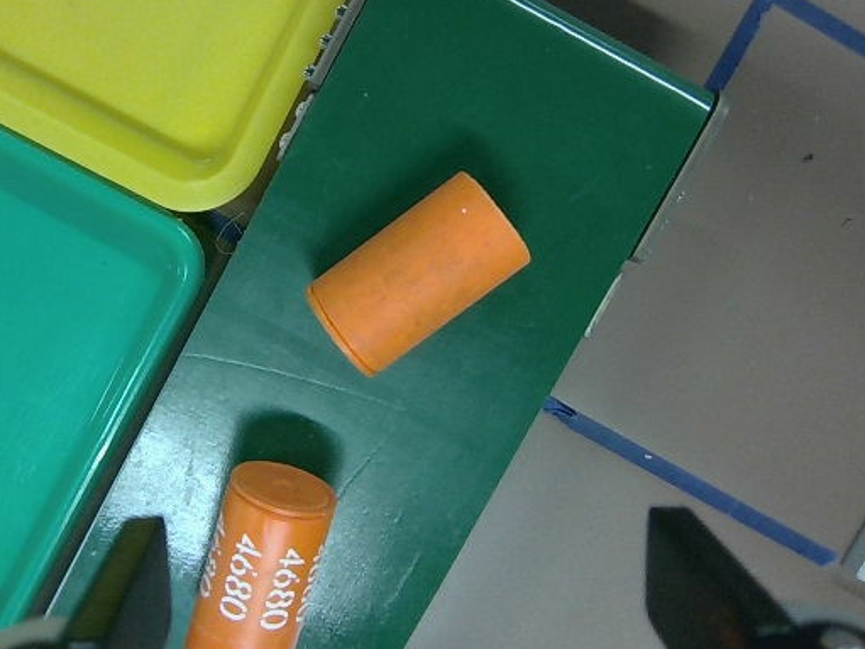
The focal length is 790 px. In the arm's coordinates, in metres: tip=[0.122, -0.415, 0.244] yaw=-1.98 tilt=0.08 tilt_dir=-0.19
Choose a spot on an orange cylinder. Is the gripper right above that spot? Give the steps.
Orange cylinder: at (451, 249)
Spot straight below the gripper: (381, 374)
Offset right in the image: about 0.028 m
Offset up in the image: about 0.050 m
Image right, in the arm's axes = (cos(yaw), sin(yaw)) = (cos(-1.98), sin(-1.98)) = (-0.398, -0.917)
Image up, in the arm's axes = (-sin(yaw), cos(yaw)) = (0.917, -0.398)
Move = offset right * image right + offset up * image up = 0.028 * (-0.398, -0.917) + 0.050 * (0.917, -0.398) = (0.035, -0.046) m
New position = tip + move = (0.122, -0.415) + (0.035, -0.046) = (0.157, -0.461) m
Length of the move = sqrt(0.035^2 + (-0.046)^2) = 0.058 m
Lined up (within 0.02 m)? 0.058 >= 0.02, so no
